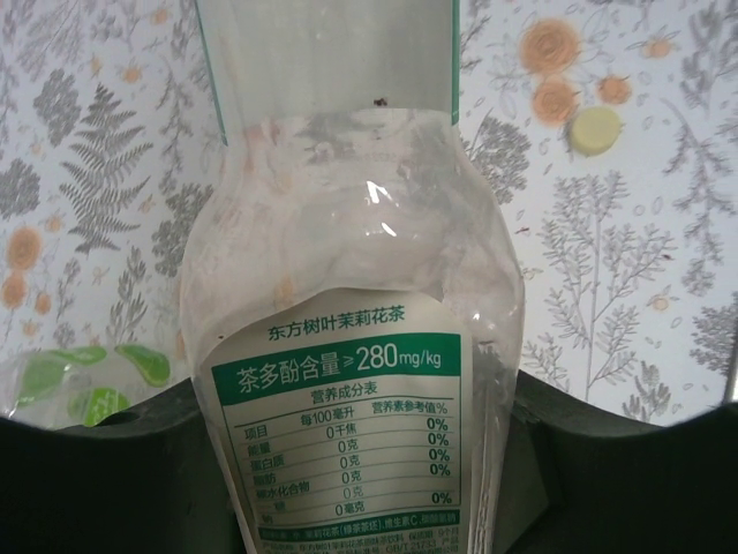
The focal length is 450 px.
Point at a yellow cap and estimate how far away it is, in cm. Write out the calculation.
Position in the image: (596, 129)
Opposite edges: (581, 154), (605, 106)
Apparent size = sqrt((605 - 581)**2 + (154 - 106)**2) = 54 px
Real size ~ 3.4 cm
Distance = focal length * real size / apparent size = 450 * 3.4 / 54 = 28.3 cm
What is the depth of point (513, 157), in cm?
31.9
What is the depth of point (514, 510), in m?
0.08
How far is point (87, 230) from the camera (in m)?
0.41
